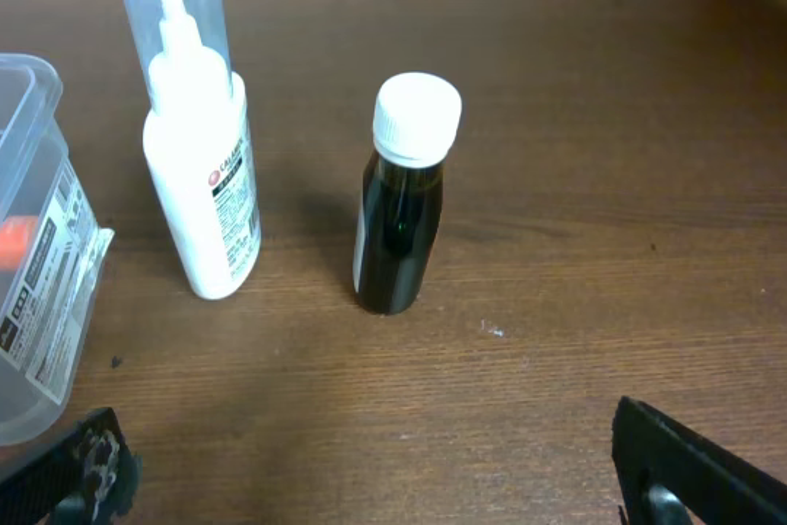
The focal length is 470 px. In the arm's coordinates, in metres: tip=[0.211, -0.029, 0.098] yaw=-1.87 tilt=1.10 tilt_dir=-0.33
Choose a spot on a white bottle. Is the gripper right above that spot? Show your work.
White bottle: at (196, 133)
Going straight down, the gripper lands: below the image
Error right in the image ≈ -0.054 m
Error up in the image ≈ 0.108 m
Image right, in the arm's axes = (cos(yaw), sin(yaw)) = (cos(-1.87), sin(-1.87)) = (-0.295, -0.956)
Image up, in the arm's axes = (-sin(yaw), cos(yaw)) = (0.956, -0.295)
Move = error right · image right + error up · image up = -0.054 · (-0.295, -0.956) + 0.108 · (0.956, -0.295) = (0.119, 0.020) m
Target = tip + move = (0.211, -0.029) + (0.119, 0.020) = (0.330, -0.009) m
Distance to move = √(0.119² + 0.020²) = 0.121 m
Lined up (within 0.02 m)? 0.121 ≥ 0.02, so no
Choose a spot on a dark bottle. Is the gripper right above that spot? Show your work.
Dark bottle: at (419, 104)
Going straight down, the gripper lands: below the image
Error right in the image ≈ 0.024 m
Error up in the image ≈ 0.113 m
Image right, in the arm's axes = (cos(yaw), sin(yaw)) = (cos(-1.87), sin(-1.87)) = (-0.295, -0.956)
Image up, in the arm's axes = (-sin(yaw), cos(yaw)) = (0.956, -0.295)
Move = error right · image right + error up · image up = 0.024 · (-0.295, -0.956) + 0.113 · (0.956, -0.295) = (0.101, -0.056) m
Target = tip + move = (0.211, -0.029) + (0.101, -0.056) = (0.312, -0.085) m
Distance to move = √(0.101² + (-0.056)²) = 0.115 m
Lined up (within 0.02 m)? 0.115 ≥ 0.02, so no
